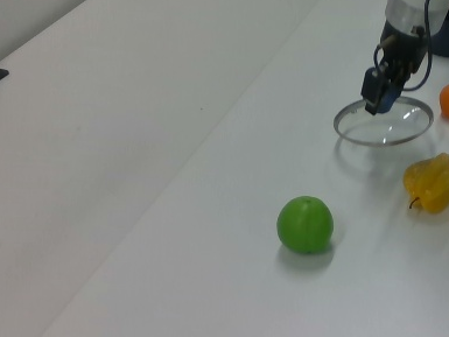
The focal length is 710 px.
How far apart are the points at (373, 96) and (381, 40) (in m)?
0.086
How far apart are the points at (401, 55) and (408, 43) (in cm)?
2.4
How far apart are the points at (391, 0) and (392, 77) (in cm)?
13.2
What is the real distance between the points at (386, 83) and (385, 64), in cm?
3.7
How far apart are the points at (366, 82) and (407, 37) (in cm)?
9.7
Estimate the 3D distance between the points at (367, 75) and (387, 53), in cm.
4.4
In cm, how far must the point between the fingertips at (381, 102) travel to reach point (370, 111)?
4.5
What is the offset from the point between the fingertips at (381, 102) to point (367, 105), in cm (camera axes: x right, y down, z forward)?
-2.6, 0.8, -3.8
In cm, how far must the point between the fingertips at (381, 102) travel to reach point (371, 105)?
4.9
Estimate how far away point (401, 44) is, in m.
1.047
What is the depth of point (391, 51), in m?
1.064
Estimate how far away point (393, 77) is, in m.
1.102
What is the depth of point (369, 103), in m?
1.140
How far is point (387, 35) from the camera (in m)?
1.056
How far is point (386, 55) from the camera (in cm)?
107.3
